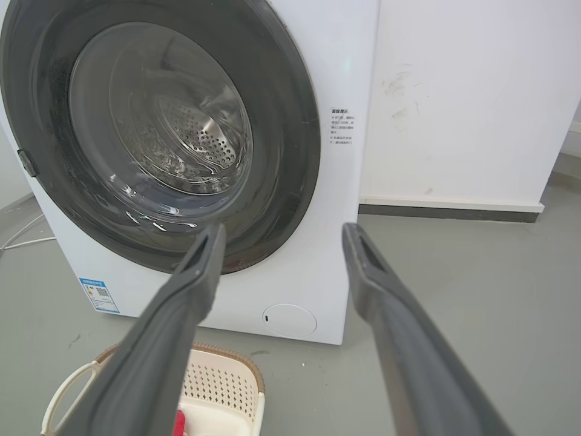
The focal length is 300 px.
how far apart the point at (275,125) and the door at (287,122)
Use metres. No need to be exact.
My estimate is 0.02 m.
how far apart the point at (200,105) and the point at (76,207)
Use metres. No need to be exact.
My estimate is 0.29 m.
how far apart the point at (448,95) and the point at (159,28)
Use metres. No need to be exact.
My estimate is 0.83 m.
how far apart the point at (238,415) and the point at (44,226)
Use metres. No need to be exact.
My estimate is 1.11 m.
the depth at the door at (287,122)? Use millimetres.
That's 369 mm.
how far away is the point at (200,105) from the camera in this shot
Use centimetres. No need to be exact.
46 cm.
